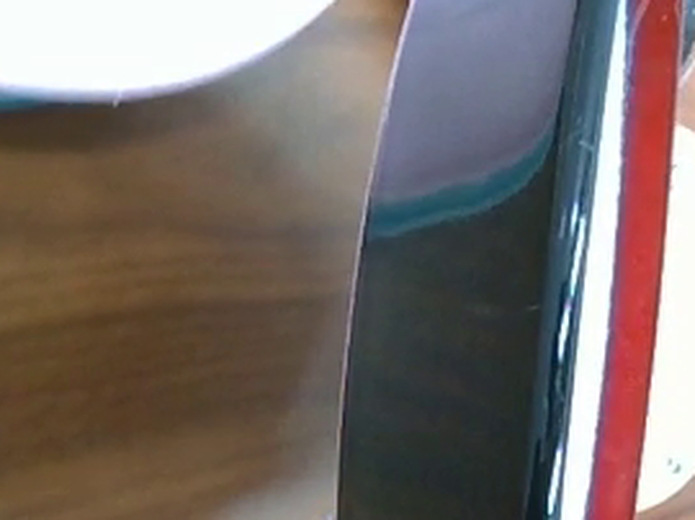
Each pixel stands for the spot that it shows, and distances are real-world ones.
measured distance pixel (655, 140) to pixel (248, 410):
13.5 cm
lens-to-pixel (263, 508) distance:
29.3 cm
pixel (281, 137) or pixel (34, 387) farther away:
Pixel (281, 137)
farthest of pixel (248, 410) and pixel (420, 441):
Pixel (248, 410)
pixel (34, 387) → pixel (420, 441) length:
17.8 cm
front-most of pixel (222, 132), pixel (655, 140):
Pixel (655, 140)
